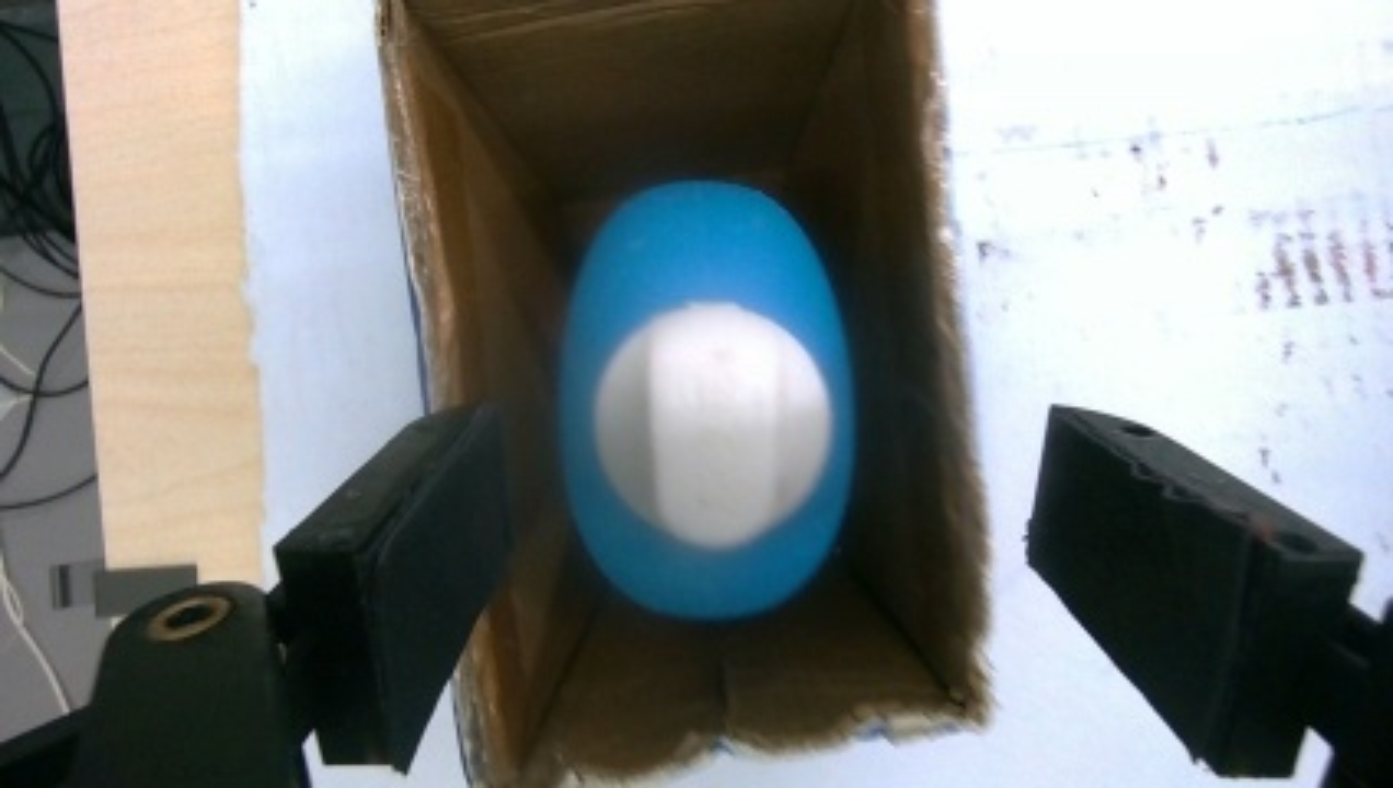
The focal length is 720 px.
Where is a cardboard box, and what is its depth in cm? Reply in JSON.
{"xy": [566, 103], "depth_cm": 18.3}
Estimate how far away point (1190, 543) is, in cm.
7.2
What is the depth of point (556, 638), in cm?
17.3
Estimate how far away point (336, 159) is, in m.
0.300
